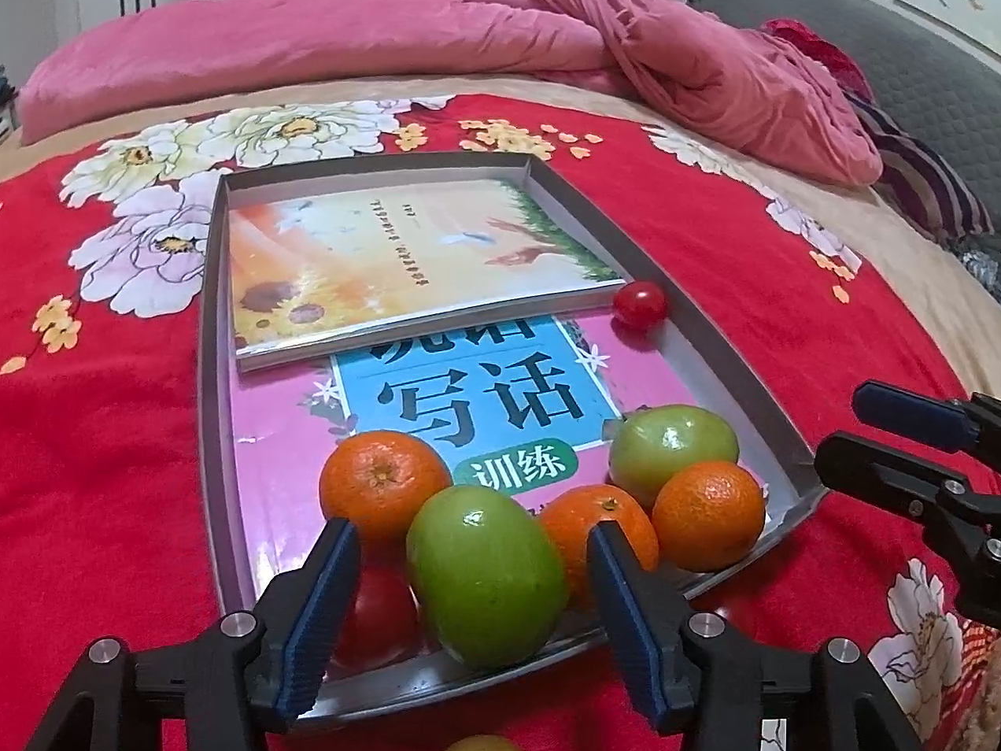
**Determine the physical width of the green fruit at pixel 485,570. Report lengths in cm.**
Approximately 3.5 centimetres.

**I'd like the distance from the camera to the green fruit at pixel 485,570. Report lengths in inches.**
Looks like 4.2 inches.

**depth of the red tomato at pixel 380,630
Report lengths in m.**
I'd estimate 0.118 metres.

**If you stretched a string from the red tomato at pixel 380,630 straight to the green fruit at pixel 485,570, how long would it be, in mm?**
Close to 37 millimetres.

